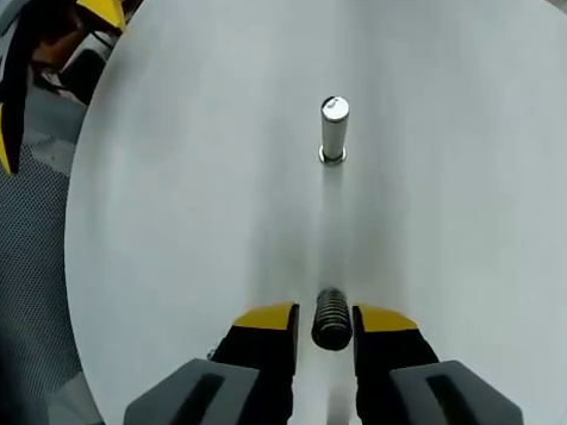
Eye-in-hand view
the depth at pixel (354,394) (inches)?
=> About 5.1 inches
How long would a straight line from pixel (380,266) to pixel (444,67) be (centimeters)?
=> About 16.0 centimeters
